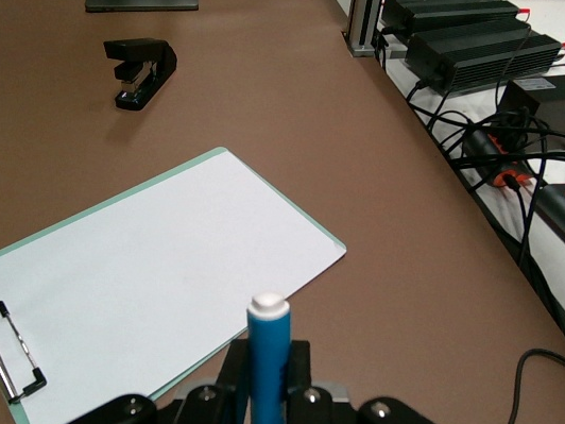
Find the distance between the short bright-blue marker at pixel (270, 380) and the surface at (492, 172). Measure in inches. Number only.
17.6

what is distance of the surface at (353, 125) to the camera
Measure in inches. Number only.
22.9

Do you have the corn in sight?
no

